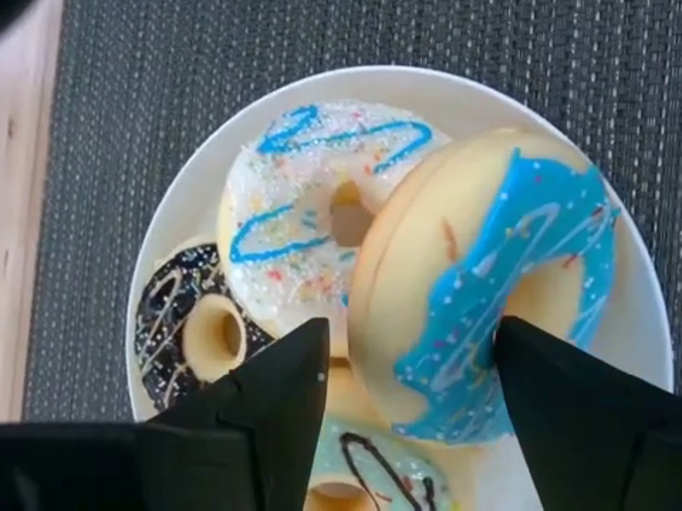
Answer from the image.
In the actual world, the brown-iced donut at pixel (198, 335) is how far from the spot at pixel (367, 121), in centimeters? Roughly is fine. Digits only.
Answer: 9
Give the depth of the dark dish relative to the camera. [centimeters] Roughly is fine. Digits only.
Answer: not in frame
